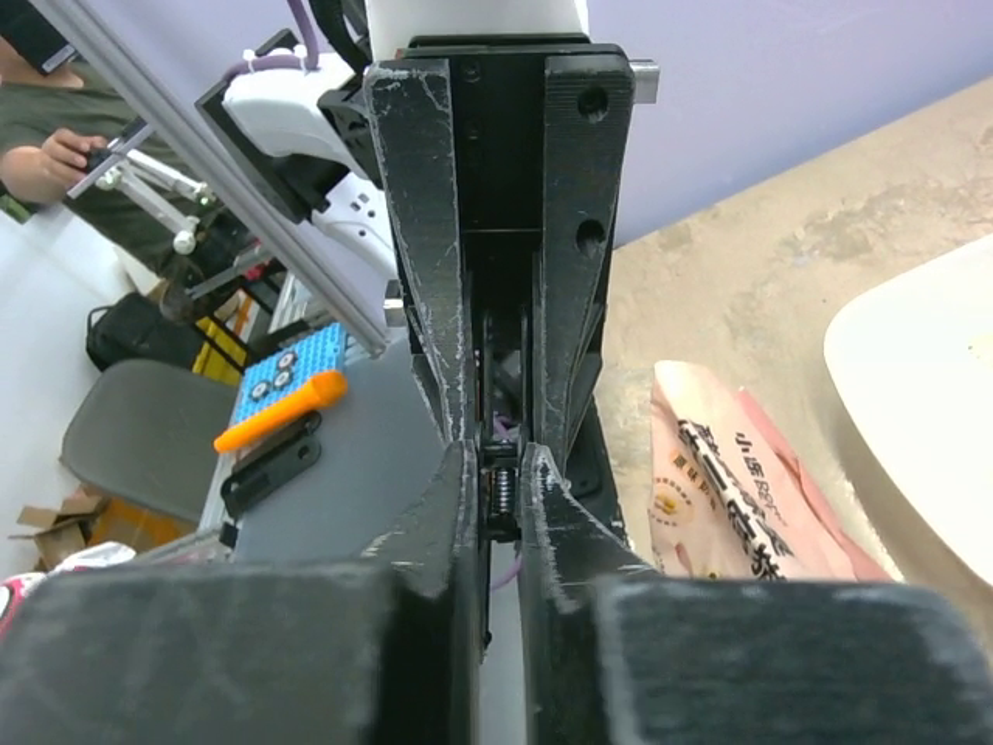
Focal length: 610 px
The approach-axis offset between the TCP and the orange-pink litter bag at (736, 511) is 7.9 cm.
The off-center distance of the orange-pink litter bag from the gripper centerline is 12.7 cm right.
